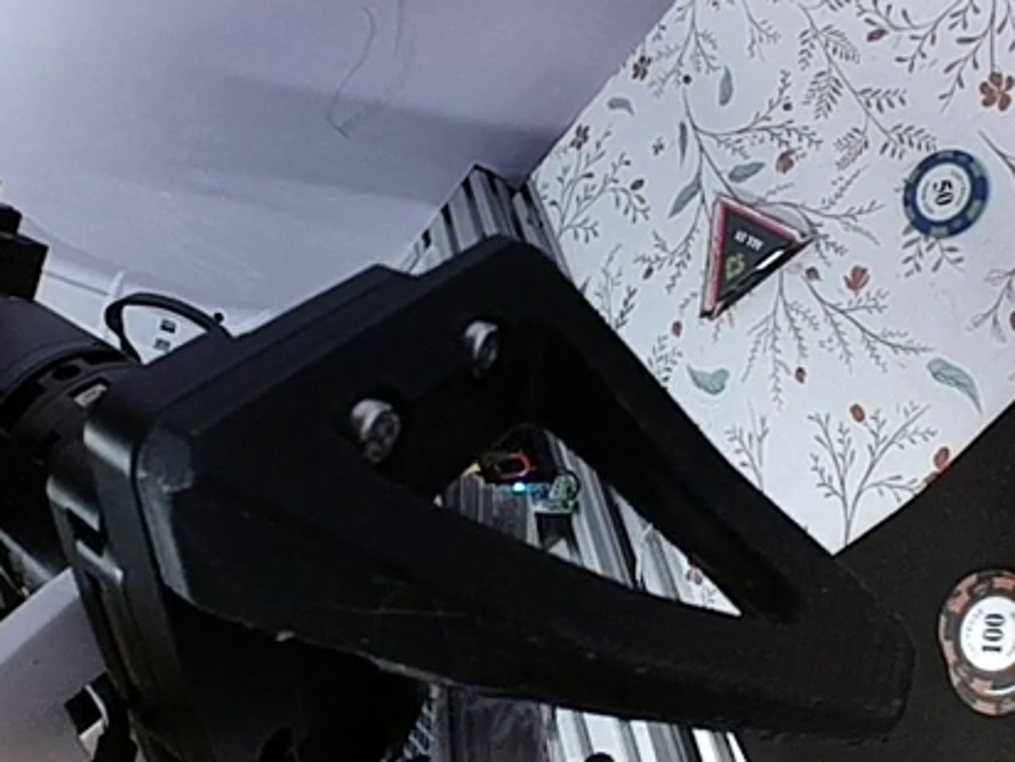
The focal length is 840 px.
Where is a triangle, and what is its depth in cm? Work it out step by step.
Position in the image: (752, 242)
Edges: (719, 314), (763, 218)
Span in pixels = √((763 - 719)² + (314 - 218)²) = 106 px
True span ≈ 5.2 cm
Depth = focal length × true span / span in pixels = 840 × 5.2 / 106 = 41.2 cm
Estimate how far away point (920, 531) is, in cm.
28.4
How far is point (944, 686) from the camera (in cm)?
25.7
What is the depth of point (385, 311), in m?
0.097
